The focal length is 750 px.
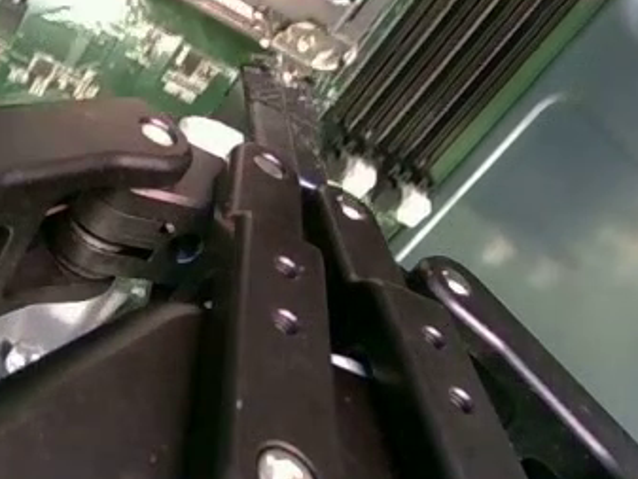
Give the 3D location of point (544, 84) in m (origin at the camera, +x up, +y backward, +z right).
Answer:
(0.044, -0.222, 0.063)

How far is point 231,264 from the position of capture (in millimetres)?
90

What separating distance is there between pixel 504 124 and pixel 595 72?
2.9 cm

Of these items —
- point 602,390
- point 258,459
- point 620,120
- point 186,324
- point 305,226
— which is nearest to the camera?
point 258,459

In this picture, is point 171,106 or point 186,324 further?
point 171,106

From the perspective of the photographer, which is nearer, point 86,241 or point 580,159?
point 86,241

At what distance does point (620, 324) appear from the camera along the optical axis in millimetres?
177

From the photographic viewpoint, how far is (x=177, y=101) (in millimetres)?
208

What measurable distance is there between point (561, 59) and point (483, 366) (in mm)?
133

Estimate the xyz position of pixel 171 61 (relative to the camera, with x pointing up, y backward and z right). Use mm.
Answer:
(49, -200, -40)

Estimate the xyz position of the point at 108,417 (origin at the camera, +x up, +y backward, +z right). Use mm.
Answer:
(-16, -68, -19)

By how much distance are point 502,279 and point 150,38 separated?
113 mm

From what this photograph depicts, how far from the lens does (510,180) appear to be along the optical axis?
0.727ft

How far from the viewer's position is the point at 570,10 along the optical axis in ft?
0.687

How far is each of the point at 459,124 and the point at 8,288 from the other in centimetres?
15.7

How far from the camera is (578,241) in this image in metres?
0.194

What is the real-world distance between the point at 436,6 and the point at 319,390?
14.8 centimetres

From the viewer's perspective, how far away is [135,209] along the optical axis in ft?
0.352

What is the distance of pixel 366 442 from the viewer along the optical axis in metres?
0.086

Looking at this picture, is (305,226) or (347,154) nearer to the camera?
(305,226)

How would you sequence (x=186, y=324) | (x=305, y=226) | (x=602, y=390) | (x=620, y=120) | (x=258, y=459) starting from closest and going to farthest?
(x=258, y=459)
(x=186, y=324)
(x=305, y=226)
(x=602, y=390)
(x=620, y=120)

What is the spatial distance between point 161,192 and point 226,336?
40mm

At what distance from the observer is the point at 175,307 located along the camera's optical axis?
3.46 inches
